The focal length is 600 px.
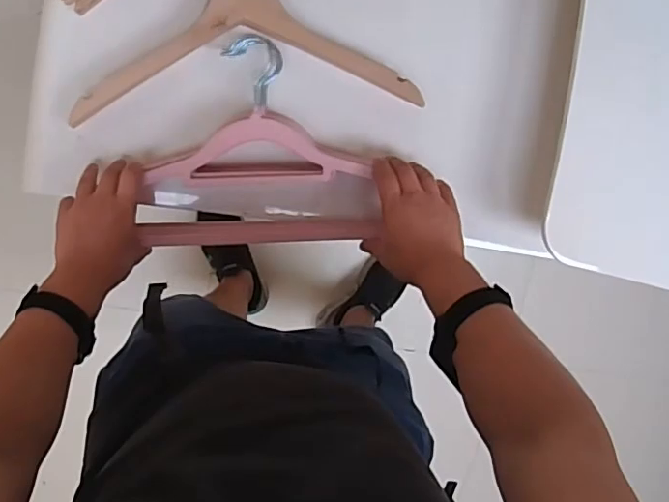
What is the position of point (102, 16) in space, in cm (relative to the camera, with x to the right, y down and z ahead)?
(-24.6, -26.1, 57.9)

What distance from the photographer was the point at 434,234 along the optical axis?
1.871 ft

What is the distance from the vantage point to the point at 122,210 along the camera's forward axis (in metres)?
0.537

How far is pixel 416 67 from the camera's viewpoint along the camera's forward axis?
65.3cm

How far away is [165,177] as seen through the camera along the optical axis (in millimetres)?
582

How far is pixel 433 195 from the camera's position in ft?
1.979

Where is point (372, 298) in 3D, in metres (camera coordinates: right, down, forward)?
(0.083, 0.103, 1.297)

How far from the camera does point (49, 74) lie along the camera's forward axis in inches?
23.26

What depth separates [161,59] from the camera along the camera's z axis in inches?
21.98

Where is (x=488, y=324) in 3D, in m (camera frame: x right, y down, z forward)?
(0.126, 0.058, 0.471)

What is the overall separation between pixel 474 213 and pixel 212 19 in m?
0.389

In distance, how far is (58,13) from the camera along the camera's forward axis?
1.916ft

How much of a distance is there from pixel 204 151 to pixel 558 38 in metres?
0.490

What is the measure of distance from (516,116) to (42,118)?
0.567m

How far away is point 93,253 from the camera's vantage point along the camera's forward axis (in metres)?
0.498
